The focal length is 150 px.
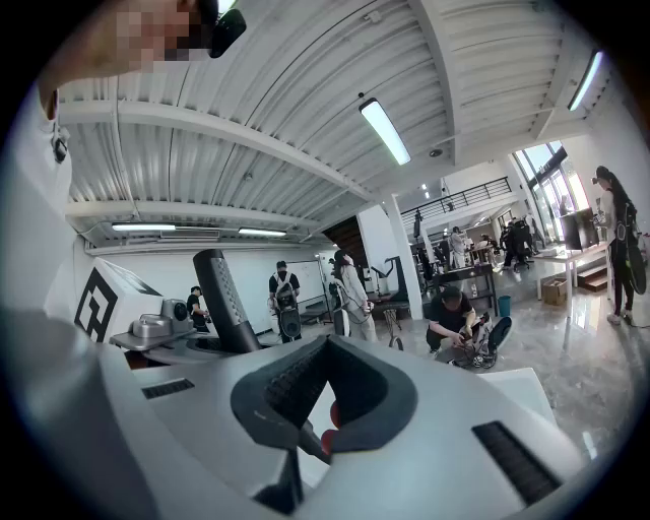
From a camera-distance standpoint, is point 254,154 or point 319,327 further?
point 319,327

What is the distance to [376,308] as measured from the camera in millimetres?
3262

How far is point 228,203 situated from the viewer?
7.902ft

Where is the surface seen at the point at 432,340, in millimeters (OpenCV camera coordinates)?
(1091, 833, 1341)

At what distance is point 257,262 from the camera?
13.632 ft

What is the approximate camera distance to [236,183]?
6.533 feet

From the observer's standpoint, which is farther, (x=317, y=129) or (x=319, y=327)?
(x=319, y=327)

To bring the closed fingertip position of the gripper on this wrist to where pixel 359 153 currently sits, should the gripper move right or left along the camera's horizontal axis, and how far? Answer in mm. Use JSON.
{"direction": "right", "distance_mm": 452}

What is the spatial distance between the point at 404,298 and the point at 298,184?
126.70 inches

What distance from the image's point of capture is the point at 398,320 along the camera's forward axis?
2941 mm

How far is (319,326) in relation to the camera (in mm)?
3711

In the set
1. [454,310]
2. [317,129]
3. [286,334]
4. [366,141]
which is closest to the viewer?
[454,310]

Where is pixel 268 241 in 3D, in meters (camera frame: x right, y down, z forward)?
(-1.786, -0.616, 4.367)

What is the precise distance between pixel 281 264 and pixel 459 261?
4.656 meters

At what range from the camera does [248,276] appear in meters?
3.876

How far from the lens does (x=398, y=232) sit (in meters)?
2.878

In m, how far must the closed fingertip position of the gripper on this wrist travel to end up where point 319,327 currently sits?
3.860

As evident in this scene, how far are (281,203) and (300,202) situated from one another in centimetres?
38.0

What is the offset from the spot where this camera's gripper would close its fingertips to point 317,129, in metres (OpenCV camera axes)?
(-0.125, -1.582, 1.341)

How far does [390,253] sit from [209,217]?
4.286 metres

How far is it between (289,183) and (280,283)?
1.671m

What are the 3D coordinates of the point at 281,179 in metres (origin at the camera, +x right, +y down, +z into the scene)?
(-0.746, -1.316, 2.217)

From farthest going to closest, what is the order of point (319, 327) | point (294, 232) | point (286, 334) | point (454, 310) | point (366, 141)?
1. point (294, 232)
2. point (319, 327)
3. point (286, 334)
4. point (366, 141)
5. point (454, 310)

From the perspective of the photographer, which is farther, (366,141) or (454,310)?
(366,141)

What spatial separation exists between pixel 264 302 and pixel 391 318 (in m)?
3.269

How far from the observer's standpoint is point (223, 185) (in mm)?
1937

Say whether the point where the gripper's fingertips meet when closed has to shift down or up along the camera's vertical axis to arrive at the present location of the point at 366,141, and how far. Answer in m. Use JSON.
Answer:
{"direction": "up", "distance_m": 1.679}
